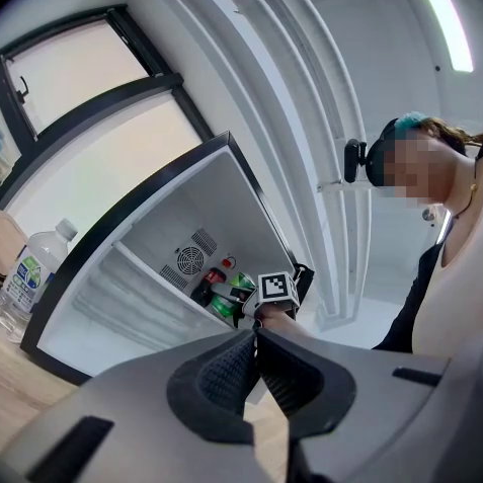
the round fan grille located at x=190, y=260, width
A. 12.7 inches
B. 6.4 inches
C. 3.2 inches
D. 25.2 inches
C. 3.2 inches

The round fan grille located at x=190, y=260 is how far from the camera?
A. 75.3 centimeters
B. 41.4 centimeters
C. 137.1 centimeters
B. 41.4 centimeters

